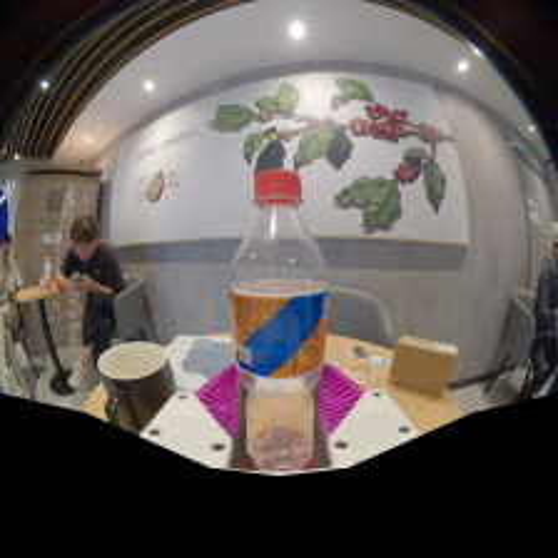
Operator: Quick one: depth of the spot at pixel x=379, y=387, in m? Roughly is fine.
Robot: 0.28 meters.
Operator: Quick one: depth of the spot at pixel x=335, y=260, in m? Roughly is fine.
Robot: 1.18 meters.
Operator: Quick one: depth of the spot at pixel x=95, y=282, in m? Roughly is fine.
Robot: 1.12 meters.
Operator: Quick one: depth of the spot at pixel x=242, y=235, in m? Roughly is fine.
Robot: 1.28 meters.
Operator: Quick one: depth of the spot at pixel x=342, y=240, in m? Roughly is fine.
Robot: 1.15 meters.
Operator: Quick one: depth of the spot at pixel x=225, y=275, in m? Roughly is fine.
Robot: 1.41 meters.
